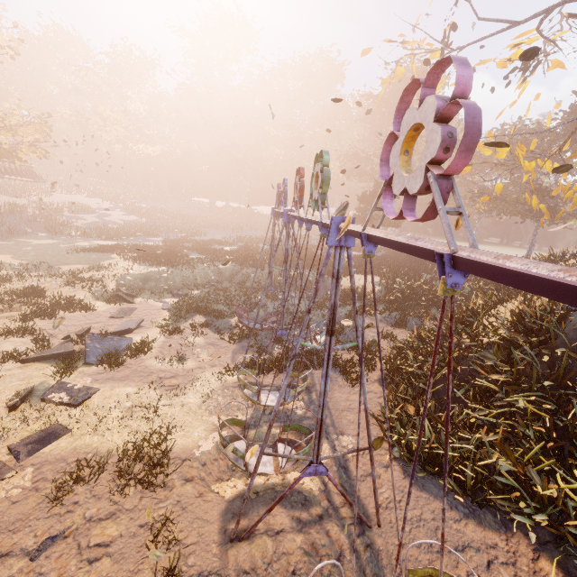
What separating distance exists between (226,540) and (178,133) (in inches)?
3030

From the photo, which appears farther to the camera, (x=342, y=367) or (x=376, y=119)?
(x=376, y=119)

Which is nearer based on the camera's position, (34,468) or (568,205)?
(34,468)

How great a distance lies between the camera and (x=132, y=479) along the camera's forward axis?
6.41m

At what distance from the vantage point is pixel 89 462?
708 cm

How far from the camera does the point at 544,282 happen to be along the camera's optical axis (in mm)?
1250

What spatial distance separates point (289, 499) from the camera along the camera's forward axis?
22.5 feet

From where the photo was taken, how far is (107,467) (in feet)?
22.9

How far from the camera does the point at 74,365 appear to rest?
10328mm

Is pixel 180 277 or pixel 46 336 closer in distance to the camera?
pixel 46 336

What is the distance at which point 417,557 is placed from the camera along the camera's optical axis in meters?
5.67

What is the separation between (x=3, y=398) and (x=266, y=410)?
823 centimetres

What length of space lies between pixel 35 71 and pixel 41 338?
298ft

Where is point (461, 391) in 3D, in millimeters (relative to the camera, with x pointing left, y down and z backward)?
(-5400, 3229, -9023)

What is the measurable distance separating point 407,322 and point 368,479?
11334mm

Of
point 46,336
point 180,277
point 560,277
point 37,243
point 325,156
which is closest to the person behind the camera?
point 560,277

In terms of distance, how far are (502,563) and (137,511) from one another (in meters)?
7.42

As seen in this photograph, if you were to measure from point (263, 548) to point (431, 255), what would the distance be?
6.48 metres

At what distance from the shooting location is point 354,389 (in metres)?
10.7

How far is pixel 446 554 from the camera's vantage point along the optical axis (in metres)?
5.77

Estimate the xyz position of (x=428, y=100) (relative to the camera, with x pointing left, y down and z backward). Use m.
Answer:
(-1.03, -1.38, -2.12)

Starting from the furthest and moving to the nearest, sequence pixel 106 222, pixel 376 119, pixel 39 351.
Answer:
pixel 376 119
pixel 106 222
pixel 39 351

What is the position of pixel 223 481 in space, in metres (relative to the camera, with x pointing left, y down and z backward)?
(1.68, 4.98, -7.43)
